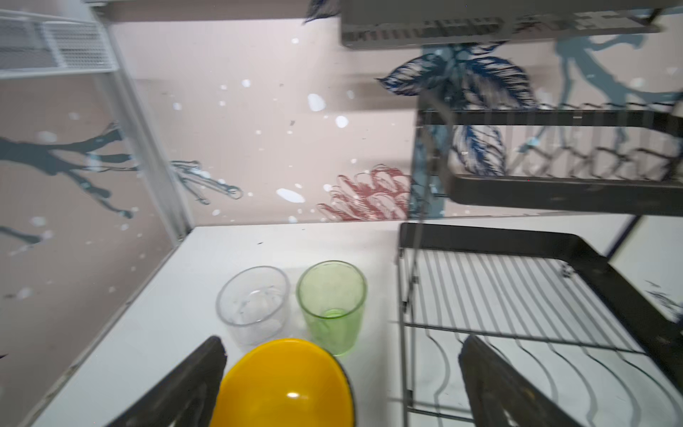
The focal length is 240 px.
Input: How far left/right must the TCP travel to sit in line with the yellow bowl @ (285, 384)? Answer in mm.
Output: 48 mm left
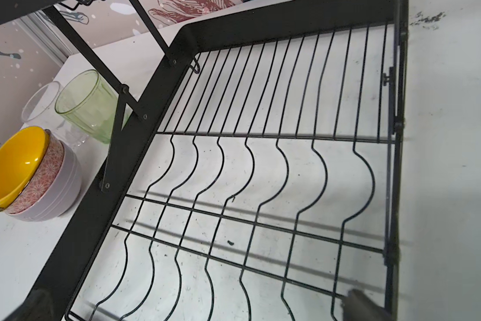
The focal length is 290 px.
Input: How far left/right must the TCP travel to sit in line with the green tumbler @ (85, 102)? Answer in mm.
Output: 154 mm left
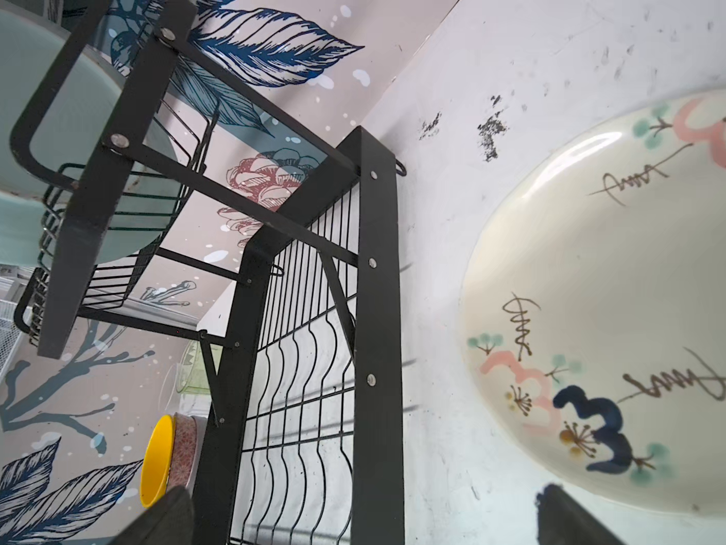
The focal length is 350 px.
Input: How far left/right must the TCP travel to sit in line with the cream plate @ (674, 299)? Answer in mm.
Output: 154 mm right
